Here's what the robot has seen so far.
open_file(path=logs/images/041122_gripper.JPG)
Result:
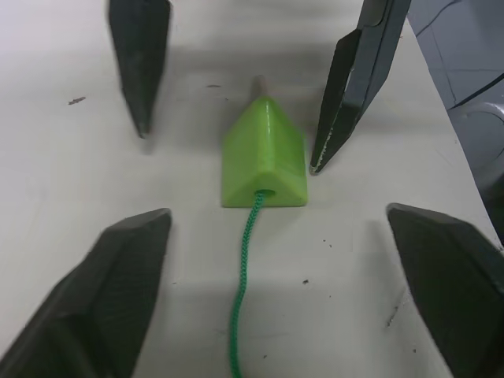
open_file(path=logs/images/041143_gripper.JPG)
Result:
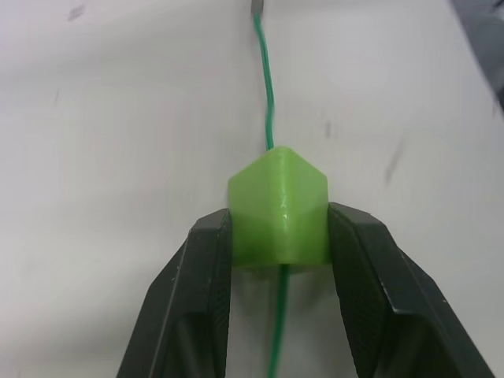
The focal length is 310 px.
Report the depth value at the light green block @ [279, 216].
8.0 cm from the camera.
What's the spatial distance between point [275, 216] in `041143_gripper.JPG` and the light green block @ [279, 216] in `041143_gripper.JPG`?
That's roughly 0.1 cm.
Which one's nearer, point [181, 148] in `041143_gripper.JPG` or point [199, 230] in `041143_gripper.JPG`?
That's point [199, 230] in `041143_gripper.JPG`.
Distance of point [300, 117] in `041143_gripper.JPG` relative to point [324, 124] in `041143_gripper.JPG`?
0.9 cm
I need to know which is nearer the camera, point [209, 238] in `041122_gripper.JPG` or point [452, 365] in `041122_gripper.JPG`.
The nearer one is point [452, 365] in `041122_gripper.JPG`.
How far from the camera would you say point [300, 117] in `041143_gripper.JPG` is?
Approximately 11.5 cm.
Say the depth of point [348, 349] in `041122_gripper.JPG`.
Maybe 9.7 cm.
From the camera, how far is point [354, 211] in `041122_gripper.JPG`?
I'd estimate 11.9 cm.
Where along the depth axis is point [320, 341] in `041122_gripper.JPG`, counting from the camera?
Close to 9.8 cm.
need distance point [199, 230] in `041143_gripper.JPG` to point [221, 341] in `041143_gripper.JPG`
Straight line: 2.5 cm.
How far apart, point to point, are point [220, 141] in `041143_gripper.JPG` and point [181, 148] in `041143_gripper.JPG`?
I'd say 1.5 cm.
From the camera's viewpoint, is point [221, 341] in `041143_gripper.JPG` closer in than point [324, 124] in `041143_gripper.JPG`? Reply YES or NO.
YES
